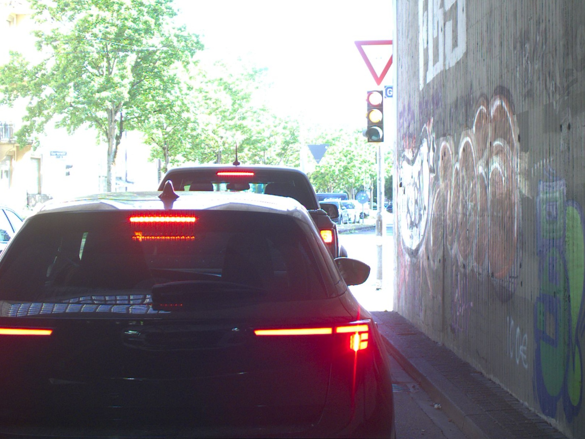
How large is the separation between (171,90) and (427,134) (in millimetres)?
47040

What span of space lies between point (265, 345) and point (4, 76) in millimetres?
58912

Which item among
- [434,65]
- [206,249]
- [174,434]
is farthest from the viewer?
[434,65]

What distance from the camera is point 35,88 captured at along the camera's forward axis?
55.3 meters

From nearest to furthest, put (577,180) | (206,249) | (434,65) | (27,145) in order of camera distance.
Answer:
1. (206,249)
2. (577,180)
3. (434,65)
4. (27,145)

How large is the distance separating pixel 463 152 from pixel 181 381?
24.3 feet

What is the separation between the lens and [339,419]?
4.44 m

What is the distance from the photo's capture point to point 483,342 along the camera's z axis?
10.4 metres

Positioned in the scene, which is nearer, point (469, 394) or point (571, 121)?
point (571, 121)

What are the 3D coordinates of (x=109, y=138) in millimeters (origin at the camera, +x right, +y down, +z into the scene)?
(-9854, -4306, 67352)

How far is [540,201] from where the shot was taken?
831 cm

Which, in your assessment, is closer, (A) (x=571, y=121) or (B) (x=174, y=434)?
(B) (x=174, y=434)

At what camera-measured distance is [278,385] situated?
14.3 feet

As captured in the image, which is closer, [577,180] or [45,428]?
[45,428]

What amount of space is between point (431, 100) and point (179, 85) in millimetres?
43091

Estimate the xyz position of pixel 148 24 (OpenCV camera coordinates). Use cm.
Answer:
(-623, -839, 5420)

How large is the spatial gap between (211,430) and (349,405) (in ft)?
1.60

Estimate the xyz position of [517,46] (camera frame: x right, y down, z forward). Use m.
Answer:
(1.62, -1.24, 9.01)

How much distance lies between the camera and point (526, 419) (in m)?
8.16

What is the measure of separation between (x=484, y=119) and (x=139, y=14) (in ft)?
154

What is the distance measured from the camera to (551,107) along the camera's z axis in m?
7.98

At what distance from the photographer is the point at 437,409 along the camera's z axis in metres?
9.36

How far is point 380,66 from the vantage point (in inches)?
774
